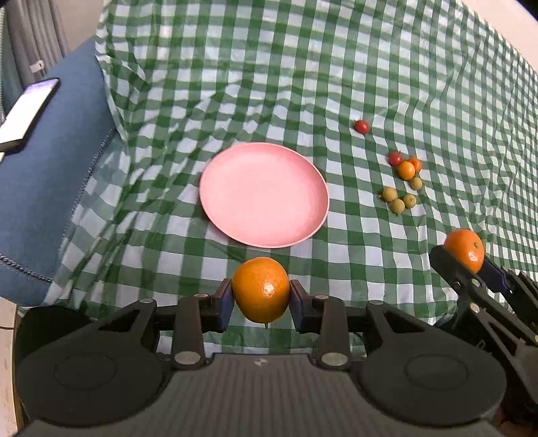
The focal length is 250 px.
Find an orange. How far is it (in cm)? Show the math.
Location: (260, 282)
Edges: (235, 299), (288, 281)
Apparent size = √((288 − 235)² + (299 − 281)²) = 56 px
Physical size ≈ 3.1 cm
Distance from the camera = focal length × physical size ÷ apparent size = 250 × 3.1 ÷ 56 = 13.8 cm
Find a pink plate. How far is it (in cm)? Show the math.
Location: (260, 192)
Edges: (200, 195), (328, 195)
Apparent size = 328 − 200 = 128 px
Physical size ≈ 19.8 cm
Distance from the camera = focal length × physical size ÷ apparent size = 250 × 19.8 ÷ 128 = 38.7 cm
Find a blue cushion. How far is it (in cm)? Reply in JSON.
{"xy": [84, 116], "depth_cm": 29.2}
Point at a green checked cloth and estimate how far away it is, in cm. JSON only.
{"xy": [202, 78], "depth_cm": 49.3}
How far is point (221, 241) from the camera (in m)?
0.349
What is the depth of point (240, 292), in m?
0.131
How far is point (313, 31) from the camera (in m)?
0.467
